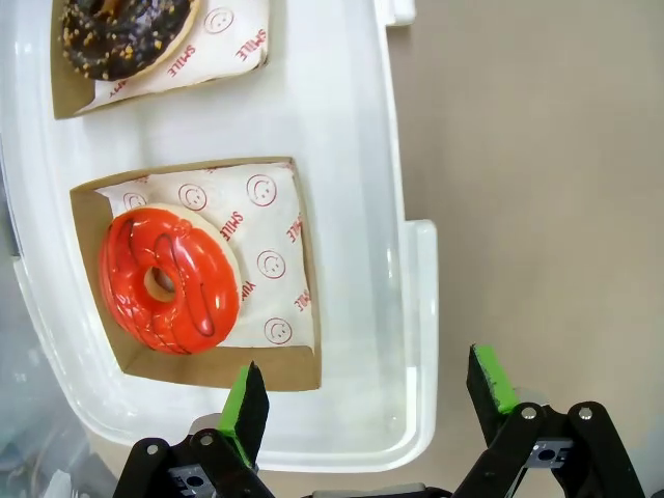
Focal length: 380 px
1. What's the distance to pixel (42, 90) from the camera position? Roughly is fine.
~192 mm
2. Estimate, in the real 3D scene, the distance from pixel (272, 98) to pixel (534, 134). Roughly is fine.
~148 mm
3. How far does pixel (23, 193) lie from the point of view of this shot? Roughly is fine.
~218 mm
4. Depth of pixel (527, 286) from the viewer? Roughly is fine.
~213 mm
